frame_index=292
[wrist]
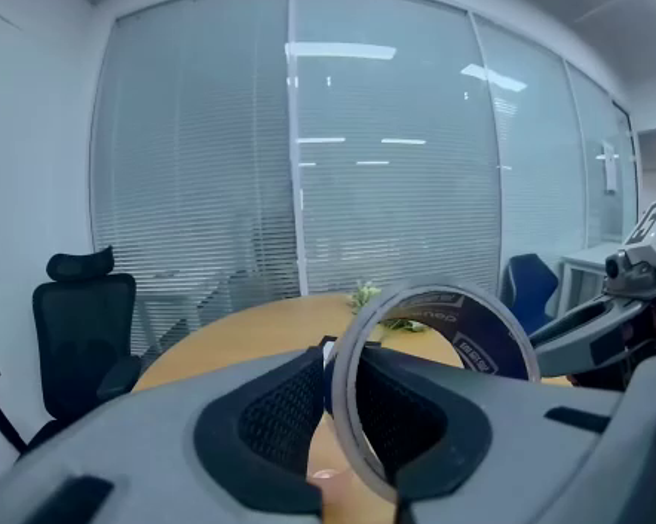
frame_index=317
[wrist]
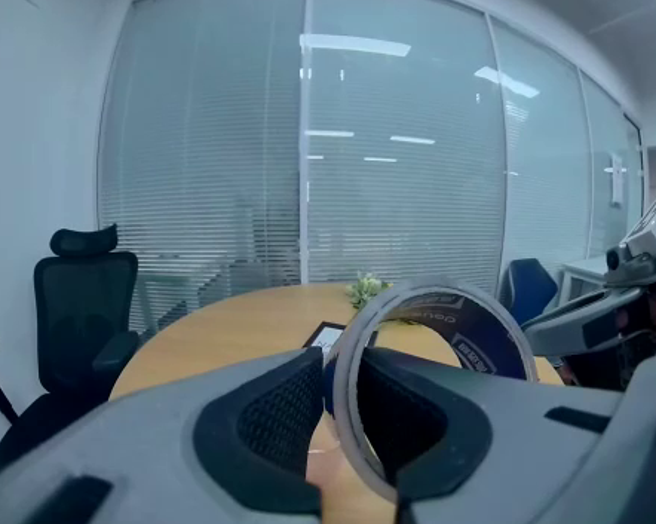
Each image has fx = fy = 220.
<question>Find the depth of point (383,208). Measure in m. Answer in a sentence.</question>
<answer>The distance from the camera to point (383,208) comes out to 0.936 m.</answer>
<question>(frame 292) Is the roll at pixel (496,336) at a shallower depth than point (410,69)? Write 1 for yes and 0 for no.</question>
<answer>1</answer>
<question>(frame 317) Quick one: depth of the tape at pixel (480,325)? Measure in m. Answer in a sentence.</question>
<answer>The depth of the tape at pixel (480,325) is 0.112 m.</answer>
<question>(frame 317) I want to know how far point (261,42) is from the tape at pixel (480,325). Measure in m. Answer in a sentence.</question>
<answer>From point (261,42) to the tape at pixel (480,325) it is 1.242 m.</answer>
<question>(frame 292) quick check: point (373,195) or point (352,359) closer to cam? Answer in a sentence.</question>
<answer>Checking point (373,195) against point (352,359), the one with less depth is point (352,359).</answer>
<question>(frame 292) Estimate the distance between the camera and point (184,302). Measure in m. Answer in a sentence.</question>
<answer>In camera coordinates, point (184,302) has a depth of 0.935 m.</answer>
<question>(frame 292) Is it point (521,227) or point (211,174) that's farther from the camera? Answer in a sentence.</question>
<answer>From the camera's viewpoint, the farther of point (521,227) and point (211,174) is point (521,227).</answer>
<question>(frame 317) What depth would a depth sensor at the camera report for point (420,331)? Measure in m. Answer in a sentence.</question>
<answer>Seen from the camera, point (420,331) lies at a depth of 0.583 m.</answer>
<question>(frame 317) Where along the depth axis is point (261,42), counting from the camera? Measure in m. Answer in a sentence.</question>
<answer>Point (261,42) lies at roughly 0.709 m from the camera.</answer>
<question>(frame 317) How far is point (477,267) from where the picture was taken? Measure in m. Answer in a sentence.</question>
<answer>Seen from the camera, point (477,267) lies at a depth of 1.052 m.</answer>
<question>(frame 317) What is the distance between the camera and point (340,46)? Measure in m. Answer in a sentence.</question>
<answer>The distance from the camera to point (340,46) comes out to 0.740 m.</answer>
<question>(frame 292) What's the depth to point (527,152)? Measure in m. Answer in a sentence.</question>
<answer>Point (527,152) lies at roughly 0.928 m from the camera.</answer>
